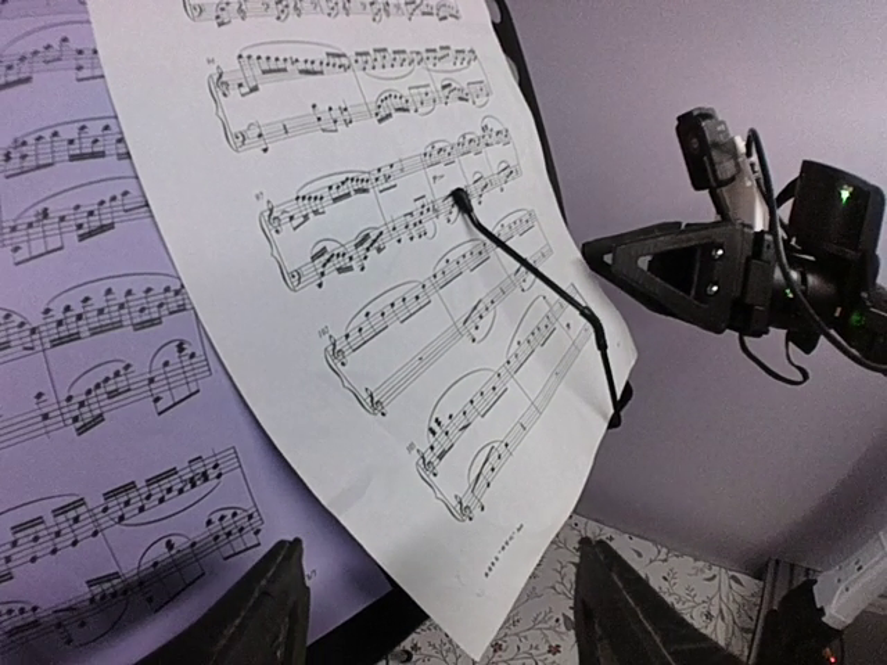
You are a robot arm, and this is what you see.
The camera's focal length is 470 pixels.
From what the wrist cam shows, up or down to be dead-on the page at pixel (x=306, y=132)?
Up
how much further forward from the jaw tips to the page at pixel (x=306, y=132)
9.5 centimeters
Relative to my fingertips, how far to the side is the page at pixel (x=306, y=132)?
Left 4.5 centimeters
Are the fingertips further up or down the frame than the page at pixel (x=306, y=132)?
Down
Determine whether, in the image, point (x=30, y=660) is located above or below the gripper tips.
Below
